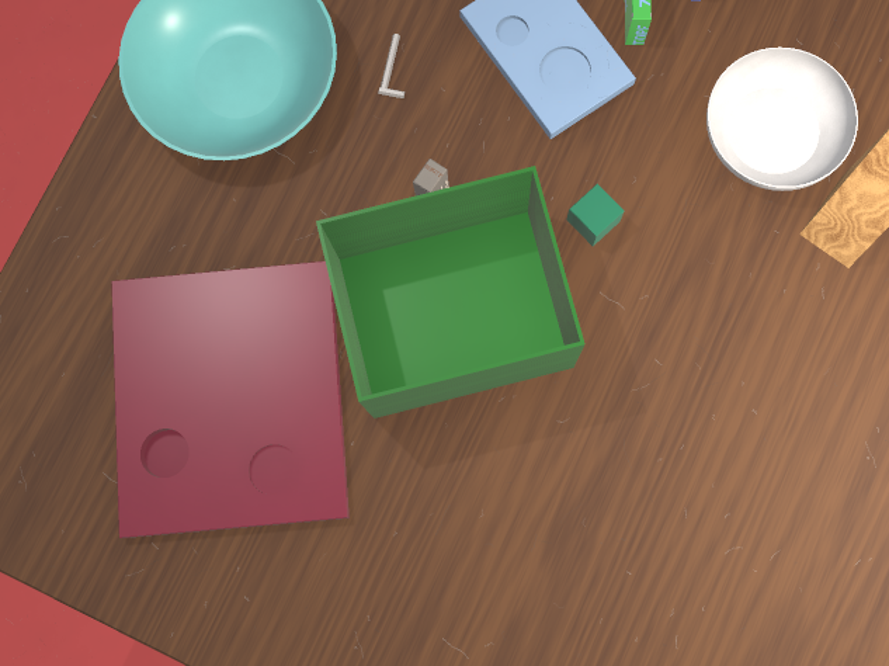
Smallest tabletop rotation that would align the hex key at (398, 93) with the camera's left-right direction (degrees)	78
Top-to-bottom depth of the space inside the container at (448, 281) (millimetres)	101
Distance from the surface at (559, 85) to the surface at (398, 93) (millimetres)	132
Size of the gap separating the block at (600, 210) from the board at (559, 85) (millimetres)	59
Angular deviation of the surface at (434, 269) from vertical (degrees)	90
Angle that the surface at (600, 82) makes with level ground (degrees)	0
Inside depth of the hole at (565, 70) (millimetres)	4
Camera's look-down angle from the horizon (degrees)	79
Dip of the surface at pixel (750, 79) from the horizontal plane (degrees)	36
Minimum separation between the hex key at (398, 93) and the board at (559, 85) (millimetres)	53
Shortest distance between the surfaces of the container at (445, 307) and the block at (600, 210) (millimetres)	26
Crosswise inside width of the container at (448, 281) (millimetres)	128
